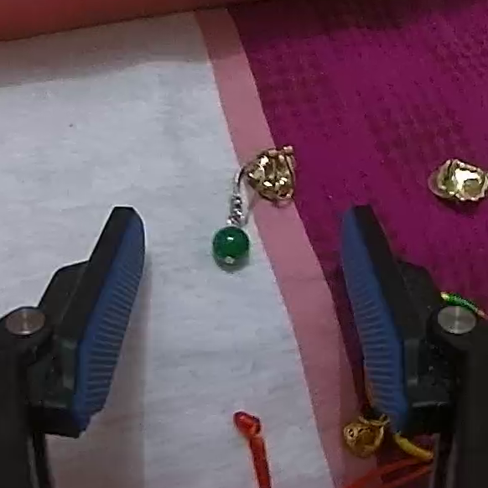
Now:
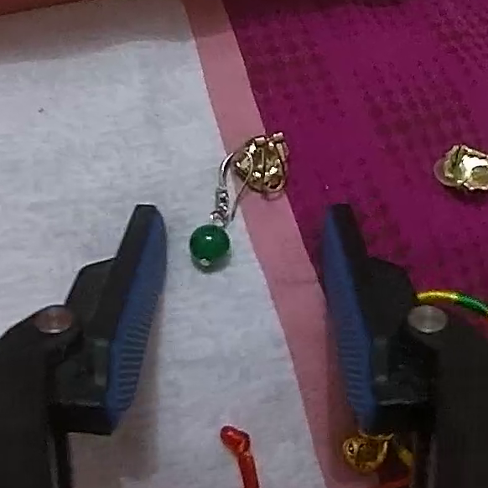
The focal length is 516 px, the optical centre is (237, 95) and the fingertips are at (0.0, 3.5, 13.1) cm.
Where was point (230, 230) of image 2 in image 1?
[247, 233]
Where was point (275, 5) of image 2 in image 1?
[284, 29]
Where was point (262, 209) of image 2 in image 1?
[272, 215]
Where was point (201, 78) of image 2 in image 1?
[216, 96]
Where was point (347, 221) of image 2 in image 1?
[371, 225]
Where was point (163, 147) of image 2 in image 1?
[181, 158]
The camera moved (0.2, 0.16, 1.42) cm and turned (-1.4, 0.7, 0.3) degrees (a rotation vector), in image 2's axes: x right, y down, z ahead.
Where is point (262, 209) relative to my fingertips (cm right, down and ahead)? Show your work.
Same point in image 1: (272, 215)
Lens distortion: small
Without the rotation = (272, 215) rotated by (1.4, -0.7, -0.3) degrees = (266, 202)
Parallax in y = 202 − 209 = -7 px, too small to triangulate
Depth ≈ 12.6 cm
Right of the camera = (x − centre x) × depth / focal length = (262 − 237) × 12.6 / 516 = 0.6 cm
Down from the camera = (y − centre y) × depth / focal length = (209 − 95) × 12.6 / 516 = 2.8 cm
From the fingertips = (right, down, depth) − fingertips = (0.6, 2.8, 12.6) − (0.0, 3.5, 13.1) = (0.6, -0.7, -0.5) cm
If I closed now, would that point be between the fingertips? yes
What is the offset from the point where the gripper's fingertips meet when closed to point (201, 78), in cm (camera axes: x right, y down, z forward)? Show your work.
Same point in image 1: (216, 96)
Lens distortion: small
Without the rotation = (216, 96) rotated by (1.4, -0.7, -0.3) degrees = (210, 84)
Parallax in x = 210 − 201 = 9 px, too small to triangulate
Depth ≈ 14.6 cm
Right of the camera = (x − centre x) × depth / focal length = (201 − 237) × 14.6 / 516 = -1.0 cm
Down from the camera = (y − centre y) × depth / focal length = (78 − 95) × 14.6 / 516 = -0.5 cm
From the fingertips = (right, down, depth) − fingertips = (-1.0, -0.5, 14.6) − (0.0, 3.5, 13.1) = (-1.0, -4.0, 1.5) cm
If I closed now, would that point be between the fingertips? no
